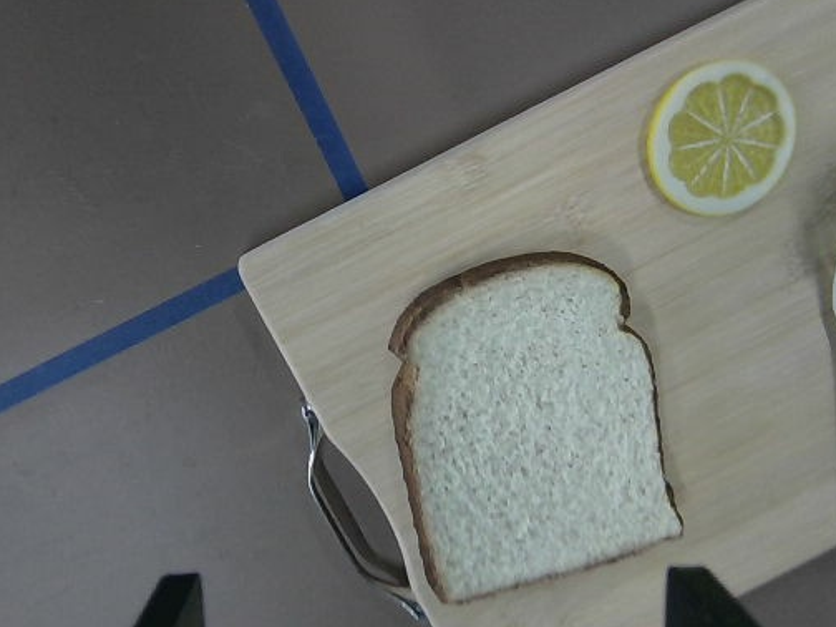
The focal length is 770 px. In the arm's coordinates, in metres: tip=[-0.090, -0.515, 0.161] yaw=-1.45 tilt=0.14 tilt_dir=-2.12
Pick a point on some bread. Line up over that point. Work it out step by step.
Bread: pixel (524, 392)
Where the gripper would land: (362, 385)
Offset right in the picture ≈ 0.065 m
Offset up in the picture ≈ -0.005 m
Picture right, in the arm's axes = (cos(yaw), sin(yaw)) = (cos(-1.45), sin(-1.45)) = (0.121, -0.993)
Picture up, in the arm's axes = (-sin(yaw), cos(yaw)) = (0.993, 0.121)
Move = offset right × picture right + offset up × picture up = 0.065 × (0.121, -0.993) + (-0.005) × (0.993, 0.121) = (0.003, -0.065) m
Target = tip + move = (-0.090, -0.515) + (0.003, -0.065) = (-0.087, -0.580) m
Length of the move = √(0.003² + (-0.065)²) = 0.065 m
Lined up to begin with (within 0.02 m)? 0.065 ≥ 0.02, so no
